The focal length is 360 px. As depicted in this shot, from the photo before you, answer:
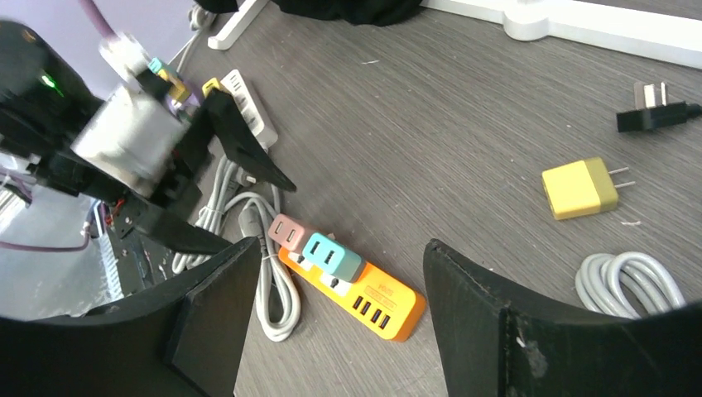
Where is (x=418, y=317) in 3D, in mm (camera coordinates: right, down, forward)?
(65, 103, 322)

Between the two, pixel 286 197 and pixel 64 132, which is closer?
pixel 64 132

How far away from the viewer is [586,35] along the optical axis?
0.340m

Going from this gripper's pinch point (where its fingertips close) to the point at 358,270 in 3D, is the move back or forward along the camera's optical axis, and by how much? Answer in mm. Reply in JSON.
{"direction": "forward", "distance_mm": 174}

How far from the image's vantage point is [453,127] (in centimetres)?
38.2

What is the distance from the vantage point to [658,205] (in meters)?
0.276

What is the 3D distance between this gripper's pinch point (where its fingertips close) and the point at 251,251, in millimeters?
36

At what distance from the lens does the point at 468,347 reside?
9.4cm

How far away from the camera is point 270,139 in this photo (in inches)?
19.53

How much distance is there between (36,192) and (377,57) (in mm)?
835

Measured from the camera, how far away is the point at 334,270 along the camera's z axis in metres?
0.299

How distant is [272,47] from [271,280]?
0.393 metres

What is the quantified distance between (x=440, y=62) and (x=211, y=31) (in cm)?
50.6

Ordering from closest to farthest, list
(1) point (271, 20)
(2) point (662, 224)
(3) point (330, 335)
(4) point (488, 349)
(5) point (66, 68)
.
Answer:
(4) point (488, 349) → (5) point (66, 68) → (2) point (662, 224) → (3) point (330, 335) → (1) point (271, 20)

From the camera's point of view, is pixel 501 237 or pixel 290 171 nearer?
pixel 501 237

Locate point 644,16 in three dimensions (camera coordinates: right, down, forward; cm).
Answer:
(26.3, -16.5, 31.3)

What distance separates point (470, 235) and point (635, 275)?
12.3cm

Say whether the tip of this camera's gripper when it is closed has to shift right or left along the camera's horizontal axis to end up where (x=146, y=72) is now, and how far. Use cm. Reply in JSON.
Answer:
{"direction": "left", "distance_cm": 11.4}

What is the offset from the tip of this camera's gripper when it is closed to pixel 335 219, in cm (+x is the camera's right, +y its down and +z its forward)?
(-1.0, 0.1, 25.9)

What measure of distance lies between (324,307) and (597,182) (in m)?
0.270

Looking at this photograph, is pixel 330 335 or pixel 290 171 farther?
pixel 290 171

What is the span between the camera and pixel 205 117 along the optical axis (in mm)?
280

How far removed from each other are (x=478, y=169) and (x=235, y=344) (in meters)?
0.299

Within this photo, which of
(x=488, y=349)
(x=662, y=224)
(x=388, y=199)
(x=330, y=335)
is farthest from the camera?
(x=388, y=199)

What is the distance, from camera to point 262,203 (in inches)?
17.08

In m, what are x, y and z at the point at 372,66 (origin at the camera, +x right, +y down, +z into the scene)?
(0.033, -0.180, 0.471)

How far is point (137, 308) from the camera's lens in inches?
2.97
